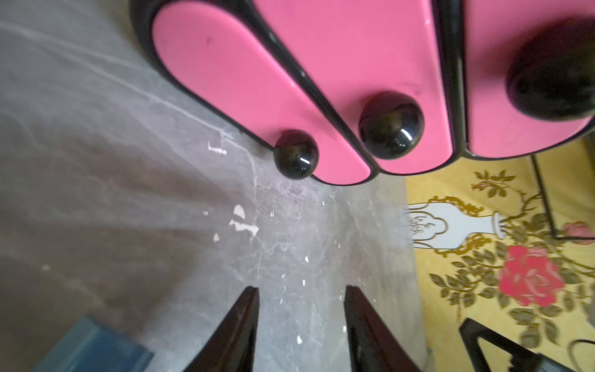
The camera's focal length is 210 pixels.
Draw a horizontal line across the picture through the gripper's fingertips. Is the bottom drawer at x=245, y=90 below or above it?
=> above
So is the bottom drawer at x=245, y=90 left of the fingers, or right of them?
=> left
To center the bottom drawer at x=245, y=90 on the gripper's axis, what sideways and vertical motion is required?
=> 2.8 centimetres left, 7.9 centimetres up
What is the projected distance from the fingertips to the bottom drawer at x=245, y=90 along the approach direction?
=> 5.3 centimetres
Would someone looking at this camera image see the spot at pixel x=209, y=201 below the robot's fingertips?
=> no
